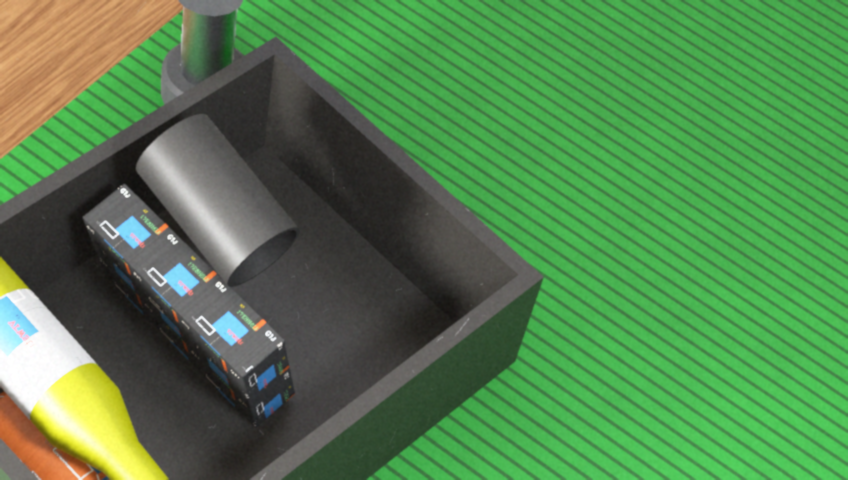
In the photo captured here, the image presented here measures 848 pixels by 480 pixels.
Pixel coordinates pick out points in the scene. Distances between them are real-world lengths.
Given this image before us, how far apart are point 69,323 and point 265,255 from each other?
0.176m

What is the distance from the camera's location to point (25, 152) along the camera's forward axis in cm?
153.7

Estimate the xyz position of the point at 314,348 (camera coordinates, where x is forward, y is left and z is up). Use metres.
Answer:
(1.462, 0.086, -0.085)

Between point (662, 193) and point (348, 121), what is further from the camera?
point (662, 193)

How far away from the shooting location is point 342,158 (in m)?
1.487

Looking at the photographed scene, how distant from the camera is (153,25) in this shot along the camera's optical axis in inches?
99.95

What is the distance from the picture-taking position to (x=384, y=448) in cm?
138.4

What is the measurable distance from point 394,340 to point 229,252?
20.1 centimetres

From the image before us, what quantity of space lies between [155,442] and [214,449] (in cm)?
4.4

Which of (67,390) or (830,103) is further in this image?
(830,103)

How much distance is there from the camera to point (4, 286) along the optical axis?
1.309 metres

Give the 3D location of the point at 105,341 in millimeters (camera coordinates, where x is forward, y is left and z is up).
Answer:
(1439, 246, -79)

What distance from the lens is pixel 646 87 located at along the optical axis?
1.675 metres

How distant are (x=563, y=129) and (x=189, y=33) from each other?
13.50 inches

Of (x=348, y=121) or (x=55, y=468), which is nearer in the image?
(x=55, y=468)

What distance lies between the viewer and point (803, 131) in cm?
167.0

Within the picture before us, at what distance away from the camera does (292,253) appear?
1.512m
